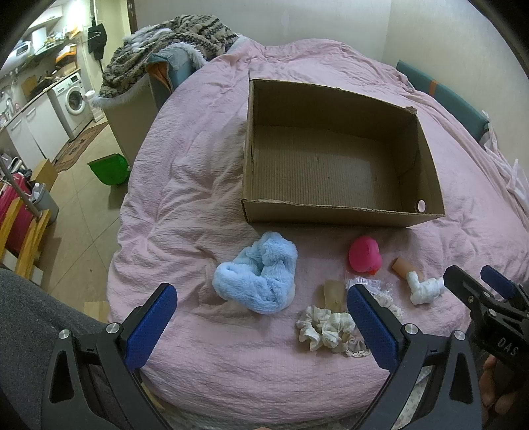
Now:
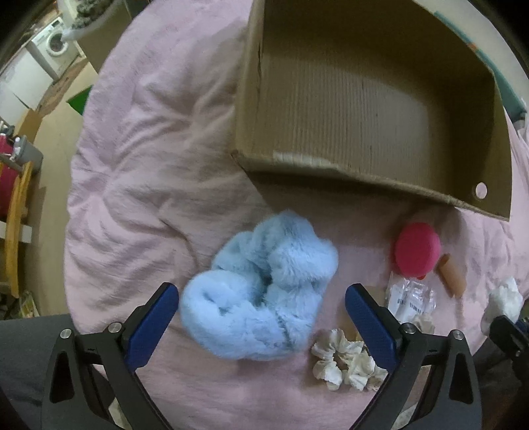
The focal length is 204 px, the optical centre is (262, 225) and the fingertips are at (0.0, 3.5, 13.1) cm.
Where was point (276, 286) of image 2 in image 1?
[265, 267]
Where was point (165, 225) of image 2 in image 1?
[199, 250]
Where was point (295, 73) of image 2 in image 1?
[274, 159]
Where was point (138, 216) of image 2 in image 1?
[180, 245]
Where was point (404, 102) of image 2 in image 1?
[349, 163]
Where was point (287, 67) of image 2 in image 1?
[269, 155]
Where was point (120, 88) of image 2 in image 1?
[160, 164]
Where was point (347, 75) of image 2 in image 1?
[307, 155]
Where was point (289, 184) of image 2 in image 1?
[273, 225]
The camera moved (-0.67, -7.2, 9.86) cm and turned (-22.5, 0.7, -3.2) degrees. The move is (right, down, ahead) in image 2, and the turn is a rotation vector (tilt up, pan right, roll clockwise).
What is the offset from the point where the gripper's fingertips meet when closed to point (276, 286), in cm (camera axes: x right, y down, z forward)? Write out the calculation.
Same point in image 1: (265, 267)
Lens distortion: small
Corrected for the turn = (265, 267) rotated by (22.5, -0.7, 3.2) degrees = (262, 186)
Disparity in y = 186 - 286 = -100 px
Pixels from centre = 186 - 225 = -39 px
Depth = (focal length · move down - pixels from centre · move ahead) / disparity = (204 · (-7.2) - (-39) · 9.86) / (-100) = (-1468.8 - (-384.54)) / (-100) = -1084.26 / (-100) = 10.8 cm
Right of the camera ≈ 0.8 cm
Down from the camera ≈ 3.4 cm
From the fingertips = (right, down, depth) - fingertips = (0.8, 3.4, 10.8) - (0.0, 3.5, 13.1) = (0.8, -0.1, -2.3) cm
Would the fingertips close on that exact spot? yes
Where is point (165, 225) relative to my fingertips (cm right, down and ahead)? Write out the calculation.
Same point in image 1: (199, 250)
Lens distortion: small
Corrected for the turn = (199, 250) rotated by (22.5, -0.7, 3.2) degrees = (195, 164)
Disparity in y = 164 - 225 = -61 px
Pixels from centre = 164 - 225 = -61 px
Depth = (focal length · move down - pixels from centre · move ahead) / disparity = (204 · (-7.2) - (-61) · 9.86) / (-61) = (-1468.8 - (-601.46)) / (-61) = -867.34 / (-61) = 14.2 cm
Right of the camera ≈ -7.3 cm
Down from the camera ≈ 0.0 cm
From the fingertips = (right, down, depth) - fingertips = (-7.3, 0.0, 14.2) - (0.0, 3.5, 13.1) = (-7.3, -3.5, 1.1) cm
Would the fingertips close on that exact spot? no
